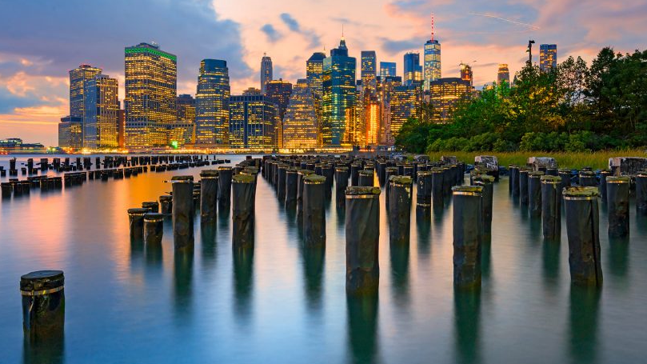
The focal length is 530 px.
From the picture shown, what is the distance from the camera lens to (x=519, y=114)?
6223 centimetres

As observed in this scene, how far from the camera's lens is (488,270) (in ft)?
36.5

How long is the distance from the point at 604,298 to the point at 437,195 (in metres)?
14.0

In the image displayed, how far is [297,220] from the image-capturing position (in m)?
18.8

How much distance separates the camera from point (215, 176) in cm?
1565

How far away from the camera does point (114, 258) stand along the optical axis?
42.8 feet

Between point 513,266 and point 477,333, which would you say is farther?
point 513,266

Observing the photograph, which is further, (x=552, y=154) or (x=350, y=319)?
(x=552, y=154)

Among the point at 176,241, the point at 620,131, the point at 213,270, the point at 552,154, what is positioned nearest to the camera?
the point at 213,270

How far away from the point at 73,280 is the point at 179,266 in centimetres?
211

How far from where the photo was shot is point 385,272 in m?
11.0

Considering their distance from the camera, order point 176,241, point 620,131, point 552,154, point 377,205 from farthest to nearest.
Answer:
point 620,131 → point 552,154 → point 176,241 → point 377,205

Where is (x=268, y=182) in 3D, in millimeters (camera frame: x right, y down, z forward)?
(-4406, -3, 42421)

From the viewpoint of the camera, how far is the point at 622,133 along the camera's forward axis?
2100 inches

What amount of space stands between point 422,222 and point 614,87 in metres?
45.7

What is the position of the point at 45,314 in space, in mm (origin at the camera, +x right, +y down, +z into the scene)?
(-3716, 1777, 7178)

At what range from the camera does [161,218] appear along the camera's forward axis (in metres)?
14.4

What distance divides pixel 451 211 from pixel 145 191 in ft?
70.5

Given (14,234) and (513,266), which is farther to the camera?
(14,234)

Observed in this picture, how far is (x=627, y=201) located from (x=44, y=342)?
13.6 metres

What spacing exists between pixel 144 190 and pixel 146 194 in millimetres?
3591

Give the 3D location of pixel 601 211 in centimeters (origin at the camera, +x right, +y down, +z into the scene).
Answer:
(1062, 113, 2027)

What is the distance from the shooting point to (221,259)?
1247 cm
